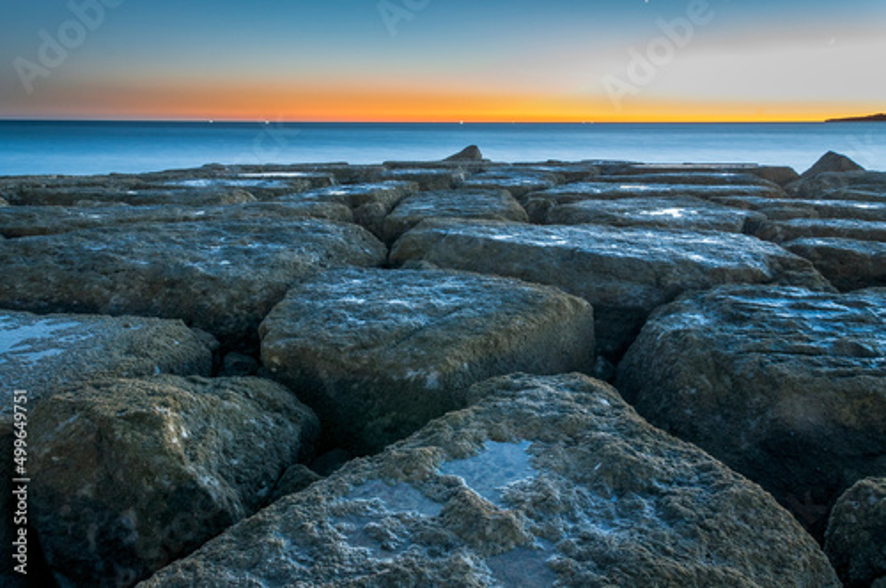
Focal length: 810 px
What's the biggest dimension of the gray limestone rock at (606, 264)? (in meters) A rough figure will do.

It's 2.0 metres long.

